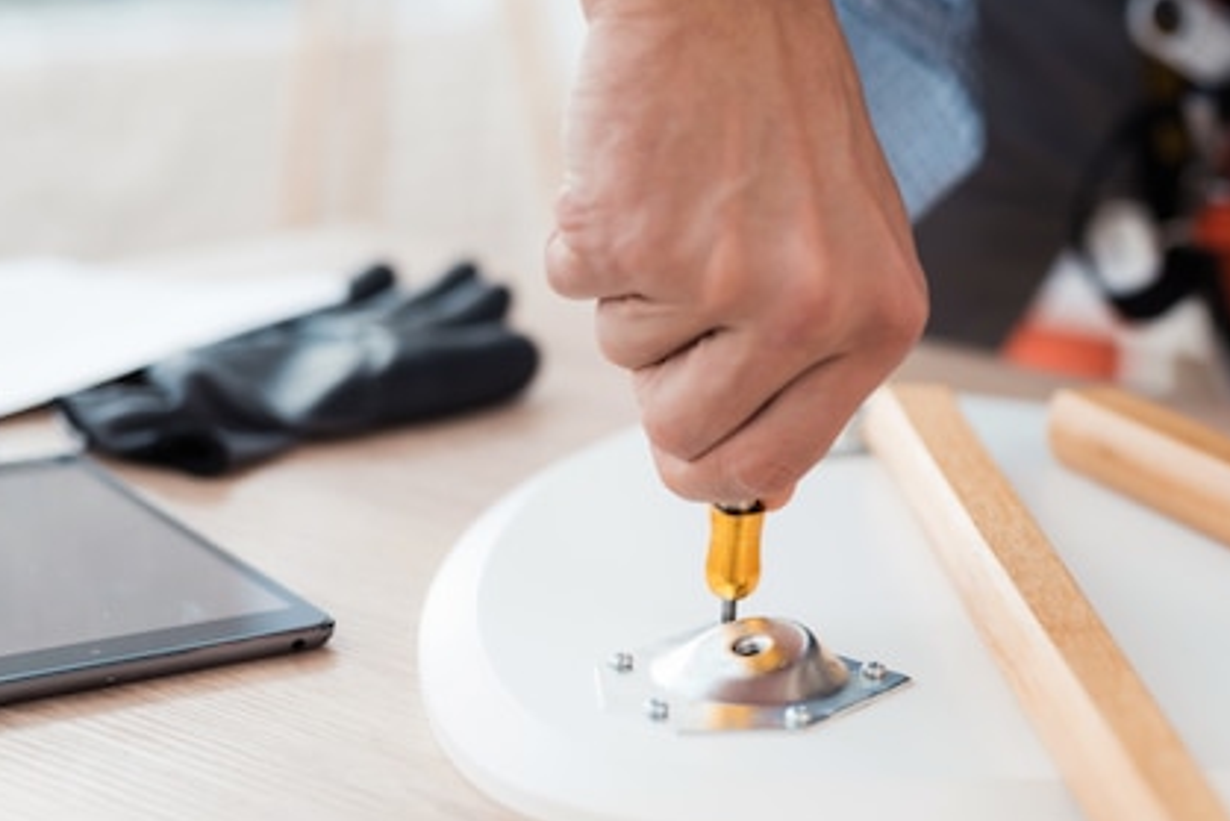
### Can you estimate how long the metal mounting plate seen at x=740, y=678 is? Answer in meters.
The maximum extent of the metal mounting plate seen at x=740, y=678 is roughly 0.10 m.

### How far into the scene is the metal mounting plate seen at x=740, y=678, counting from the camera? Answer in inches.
The depth of the metal mounting plate seen at x=740, y=678 is 34 in.

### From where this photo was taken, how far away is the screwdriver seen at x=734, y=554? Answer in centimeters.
Seen from the camera, the screwdriver seen at x=734, y=554 lies at a depth of 88 cm.

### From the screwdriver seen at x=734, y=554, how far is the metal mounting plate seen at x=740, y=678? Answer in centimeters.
As the crow flies, the screwdriver seen at x=734, y=554 to the metal mounting plate seen at x=740, y=678 is 4 cm.

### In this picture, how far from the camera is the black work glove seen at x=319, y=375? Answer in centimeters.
From where the picture was taken, the black work glove seen at x=319, y=375 is about 119 cm away.

